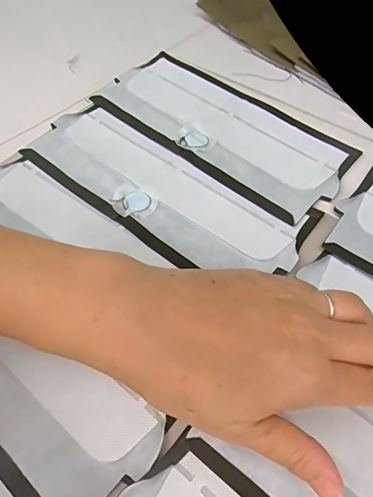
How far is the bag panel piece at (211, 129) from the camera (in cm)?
34.8
